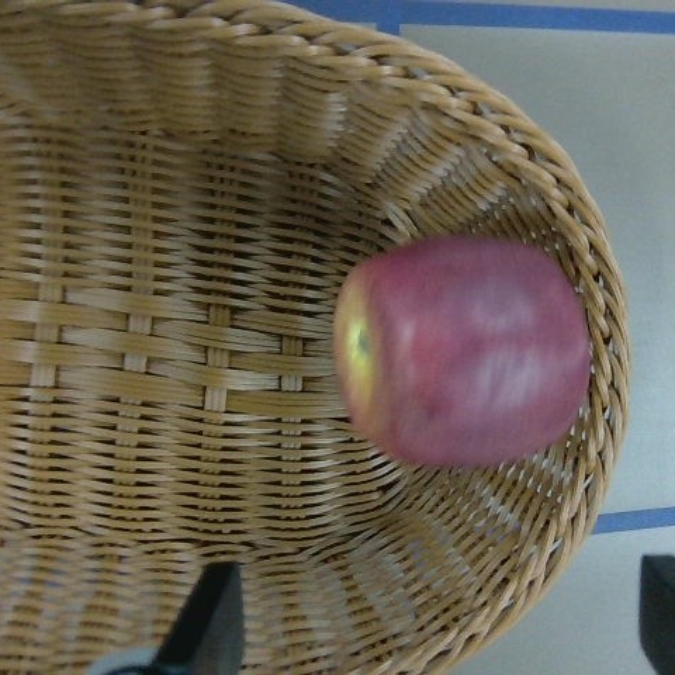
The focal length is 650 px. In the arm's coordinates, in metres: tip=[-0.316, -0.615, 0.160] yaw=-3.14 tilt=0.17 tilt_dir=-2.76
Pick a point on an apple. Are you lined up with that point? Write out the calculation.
Apple: pixel (461, 305)
Where the gripper would land: (369, 453)
Offset right in the picture ≈ 0.024 m
Offset up in the picture ≈ 0.065 m
Picture right, in the arm's axes = (cos(yaw), sin(yaw)) = (cos(-3.14), sin(-3.14)) = (-1.000, -0.002)
Picture up, in the arm's axes = (-sin(yaw), cos(yaw)) = (0.002, -1.000)
Move = offset right * picture right + offset up * picture up = 0.024 * (-1.000, -0.002) + 0.065 * (0.002, -1.000) = (-0.024, -0.065) m
Target = tip + move = (-0.316, -0.615) + (-0.024, -0.065) = (-0.340, -0.680) m
Distance to move = sqrt((-0.024)^2 + (-0.065)^2) = 0.069 m
Lined up (within 0.02 m)? 0.069 >= 0.02, so no
